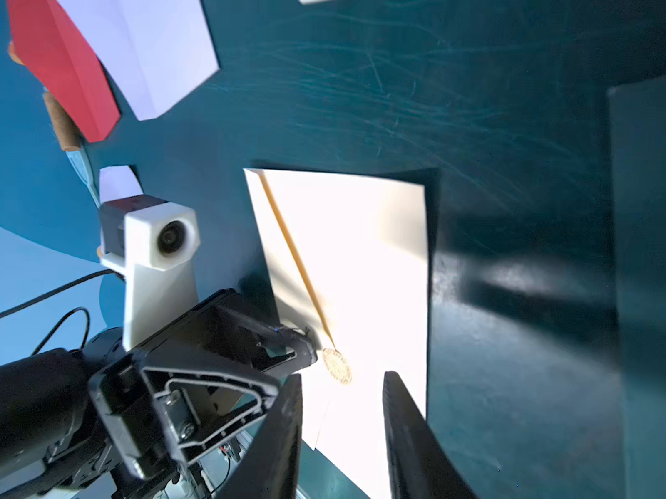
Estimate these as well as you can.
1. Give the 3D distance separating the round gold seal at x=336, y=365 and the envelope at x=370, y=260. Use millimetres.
The distance of the round gold seal at x=336, y=365 from the envelope at x=370, y=260 is about 82 millimetres.
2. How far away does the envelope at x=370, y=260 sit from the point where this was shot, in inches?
Seen from the camera, the envelope at x=370, y=260 lies at a depth of 5.0 inches.
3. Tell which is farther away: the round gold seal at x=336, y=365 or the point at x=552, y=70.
Of the round gold seal at x=336, y=365 and the point at x=552, y=70, the more remote from the camera is the round gold seal at x=336, y=365.
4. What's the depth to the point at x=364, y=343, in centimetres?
Along the camera's viewing axis, the point at x=364, y=343 is 15.2 centimetres out.
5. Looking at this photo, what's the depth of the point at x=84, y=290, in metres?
The point at x=84, y=290 lies at roughly 0.605 metres from the camera.
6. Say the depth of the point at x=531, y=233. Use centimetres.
The z-distance from the camera to the point at x=531, y=233 is 8.2 centimetres.
